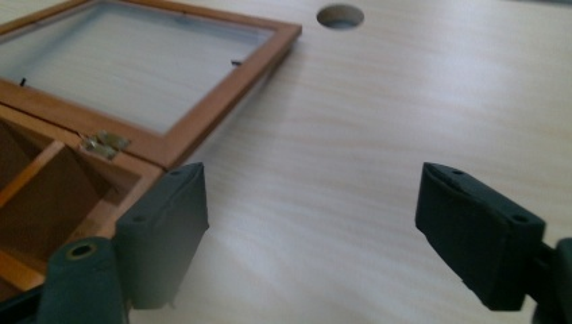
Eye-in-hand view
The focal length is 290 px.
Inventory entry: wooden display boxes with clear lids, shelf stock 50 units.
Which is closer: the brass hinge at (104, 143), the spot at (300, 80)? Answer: Looks like the brass hinge at (104, 143).
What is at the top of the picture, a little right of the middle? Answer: It is a round hole in the pale tabletop.
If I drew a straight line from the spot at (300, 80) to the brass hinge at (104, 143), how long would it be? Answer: They're about 6.2 inches apart.
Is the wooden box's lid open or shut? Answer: Open
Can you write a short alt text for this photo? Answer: A robot gripper's two dark jaws hover over a pale wood-grain table beside a brown wooden box with a clear-paneled lid.
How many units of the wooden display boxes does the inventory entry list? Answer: 50 units
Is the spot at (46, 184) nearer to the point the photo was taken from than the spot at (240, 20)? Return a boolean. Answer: True
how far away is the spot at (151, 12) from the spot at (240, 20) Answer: They're about 4.6 inches apart.
